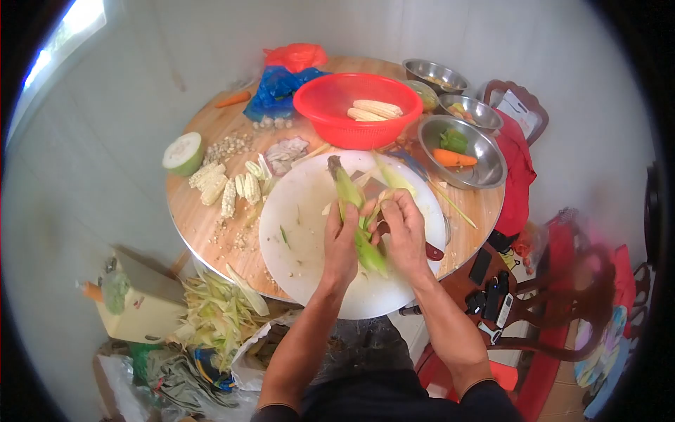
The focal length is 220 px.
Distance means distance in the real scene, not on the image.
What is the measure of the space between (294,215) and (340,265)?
206mm

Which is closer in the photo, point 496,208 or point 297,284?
point 297,284

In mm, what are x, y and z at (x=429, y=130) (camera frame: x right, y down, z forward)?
(307, -262, 581)

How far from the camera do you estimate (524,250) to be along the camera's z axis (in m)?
1.034

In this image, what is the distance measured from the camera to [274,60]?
884 millimetres

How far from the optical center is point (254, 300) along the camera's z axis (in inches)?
16.10

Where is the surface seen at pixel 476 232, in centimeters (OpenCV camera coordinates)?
(38.2, 4.5, 47.3)

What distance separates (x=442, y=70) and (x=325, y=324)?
1157mm

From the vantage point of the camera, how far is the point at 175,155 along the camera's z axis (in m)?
0.552

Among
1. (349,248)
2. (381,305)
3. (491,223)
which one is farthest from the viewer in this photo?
(491,223)

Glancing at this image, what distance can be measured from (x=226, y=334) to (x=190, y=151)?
0.670 m

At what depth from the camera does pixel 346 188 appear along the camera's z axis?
0.334 m

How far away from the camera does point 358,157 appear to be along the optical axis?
0.564 meters

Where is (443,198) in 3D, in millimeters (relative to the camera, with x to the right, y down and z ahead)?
(306, -46, 531)

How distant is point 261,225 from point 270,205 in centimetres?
5.4

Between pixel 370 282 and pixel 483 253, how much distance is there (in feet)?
2.149

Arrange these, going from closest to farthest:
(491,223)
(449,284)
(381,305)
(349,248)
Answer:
1. (349,248)
2. (381,305)
3. (491,223)
4. (449,284)

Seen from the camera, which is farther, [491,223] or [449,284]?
[449,284]

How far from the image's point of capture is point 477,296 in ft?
2.145

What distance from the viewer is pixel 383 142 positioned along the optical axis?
0.571 m

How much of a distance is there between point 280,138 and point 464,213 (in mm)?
597

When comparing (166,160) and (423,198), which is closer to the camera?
(423,198)

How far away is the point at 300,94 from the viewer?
23.20 inches
